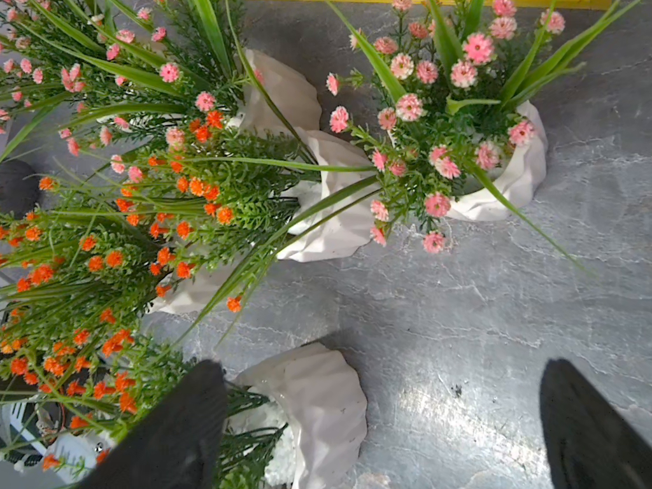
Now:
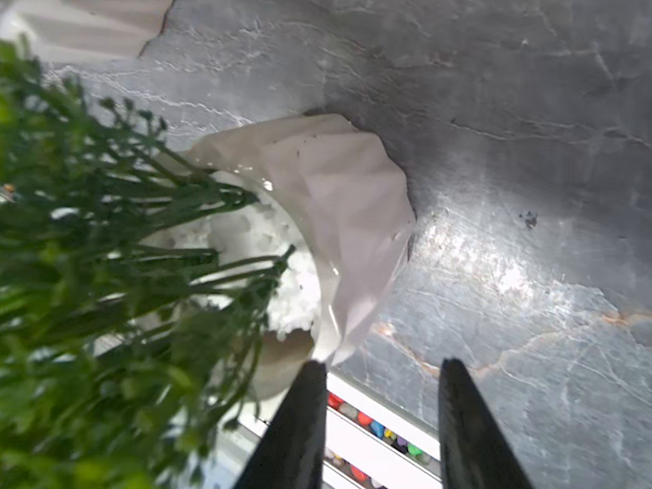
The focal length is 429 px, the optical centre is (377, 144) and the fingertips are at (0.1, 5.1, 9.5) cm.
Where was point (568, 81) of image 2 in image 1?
[464, 303]
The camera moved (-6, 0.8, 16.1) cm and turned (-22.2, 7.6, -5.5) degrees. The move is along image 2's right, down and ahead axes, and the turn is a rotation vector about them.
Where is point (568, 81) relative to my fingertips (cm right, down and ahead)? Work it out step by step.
In image 1: (464, 303)
Lens distortion: small
Without the rotation = (464, 303) rotated by (22.2, -7.6, 5.5) degrees = (395, 133)
Disparity in x = 395 - 568 = -173 px
Pixels from centre = 395 - 377 = 18 px
Depth = (focal length * move right - pixels from centre * move ahead) / disparity = (429 * (-6) - 18 * 16.1) / (-173) = (-2574 - 289.8) / (-173) = -2863.8 / (-173) = 16.6 cm
Right of the camera = (x - centre x) * depth / focal length = (568 - 377) * 16.6 / 429 = 7.4 cm
Down from the camera = (y - centre y) * depth / focal length = (81 - 144) * 16.6 / 429 = -2.4 cm
Offset = (right, down, depth) - fingertips = (7.4, -2.4, 16.6) - (0.1, 5.1, 9.5) = (7.3, -7.5, 7.1) cm
Between the fingers? no
